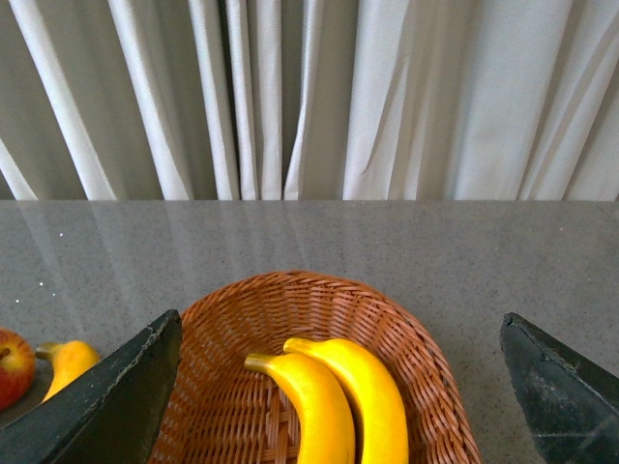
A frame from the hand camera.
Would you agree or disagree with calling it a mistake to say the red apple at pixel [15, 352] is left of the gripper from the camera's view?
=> disagree
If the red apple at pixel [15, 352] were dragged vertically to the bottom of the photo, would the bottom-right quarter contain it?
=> no
